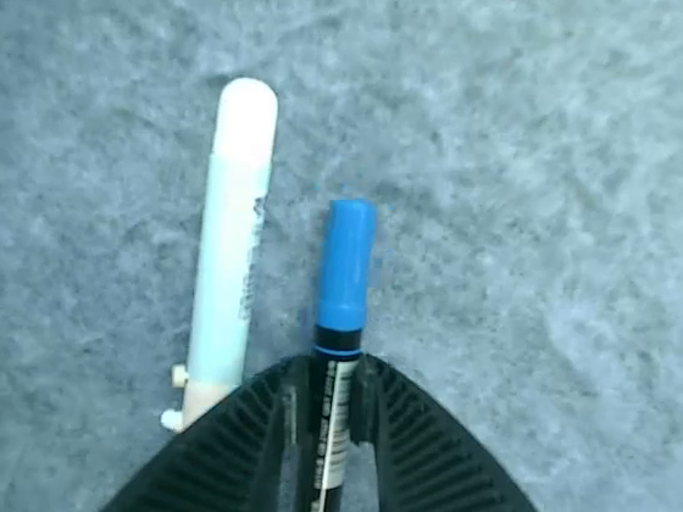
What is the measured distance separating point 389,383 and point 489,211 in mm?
42

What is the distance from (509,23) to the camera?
0.107m

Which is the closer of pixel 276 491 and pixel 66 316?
pixel 276 491

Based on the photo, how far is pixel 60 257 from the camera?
0.124 meters

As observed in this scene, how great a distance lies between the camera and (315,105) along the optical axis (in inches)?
4.43

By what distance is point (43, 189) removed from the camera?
120 millimetres

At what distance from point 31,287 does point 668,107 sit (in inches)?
5.55

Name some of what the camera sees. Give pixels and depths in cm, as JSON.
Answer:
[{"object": "blue-capped marker", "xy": [346, 249], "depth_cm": 10.9}, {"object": "white pen", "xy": [232, 256], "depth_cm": 11.1}]

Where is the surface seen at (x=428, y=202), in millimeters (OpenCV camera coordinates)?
(19, -11, 117)

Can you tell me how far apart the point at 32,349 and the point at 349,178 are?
8.3 cm

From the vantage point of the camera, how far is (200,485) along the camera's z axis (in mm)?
86

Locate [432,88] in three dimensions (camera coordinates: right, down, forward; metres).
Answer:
(0.018, -0.034, 0.111)

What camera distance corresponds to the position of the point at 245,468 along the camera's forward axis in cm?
9.0

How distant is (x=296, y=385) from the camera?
11.0cm

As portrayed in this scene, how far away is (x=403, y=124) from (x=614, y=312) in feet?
0.207

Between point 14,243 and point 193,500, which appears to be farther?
point 14,243

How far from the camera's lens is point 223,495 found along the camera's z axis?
8.5 centimetres

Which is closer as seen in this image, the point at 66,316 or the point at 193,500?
the point at 193,500
